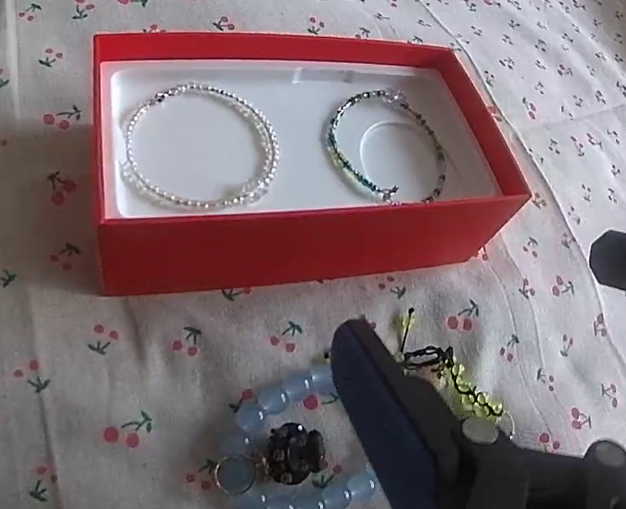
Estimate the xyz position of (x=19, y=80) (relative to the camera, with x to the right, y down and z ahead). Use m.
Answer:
(-0.141, -0.085, 0.212)

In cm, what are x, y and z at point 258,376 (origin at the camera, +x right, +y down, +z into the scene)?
(-2.0, 4.8, 19.8)

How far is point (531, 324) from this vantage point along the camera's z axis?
9.95 inches

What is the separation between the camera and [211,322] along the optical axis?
0.656ft

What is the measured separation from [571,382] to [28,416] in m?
0.255

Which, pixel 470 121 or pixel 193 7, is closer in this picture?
pixel 470 121

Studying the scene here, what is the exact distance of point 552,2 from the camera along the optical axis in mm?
448

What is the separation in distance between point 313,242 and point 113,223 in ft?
0.241

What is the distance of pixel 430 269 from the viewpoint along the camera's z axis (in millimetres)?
248

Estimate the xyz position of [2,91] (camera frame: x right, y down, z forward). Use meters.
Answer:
(-0.146, -0.077, 0.205)

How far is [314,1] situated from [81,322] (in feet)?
0.801

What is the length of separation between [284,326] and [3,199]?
12.9cm

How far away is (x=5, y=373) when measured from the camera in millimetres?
157

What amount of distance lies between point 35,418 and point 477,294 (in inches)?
7.92

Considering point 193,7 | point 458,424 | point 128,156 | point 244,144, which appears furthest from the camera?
point 193,7

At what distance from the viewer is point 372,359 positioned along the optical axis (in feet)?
0.335

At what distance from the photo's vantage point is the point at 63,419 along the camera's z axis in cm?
16.1

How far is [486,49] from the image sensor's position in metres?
0.356

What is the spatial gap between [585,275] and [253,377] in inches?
8.31

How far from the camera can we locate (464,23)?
370 mm

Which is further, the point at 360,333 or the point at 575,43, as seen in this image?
the point at 575,43

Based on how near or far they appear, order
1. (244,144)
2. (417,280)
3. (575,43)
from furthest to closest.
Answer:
(575,43), (417,280), (244,144)
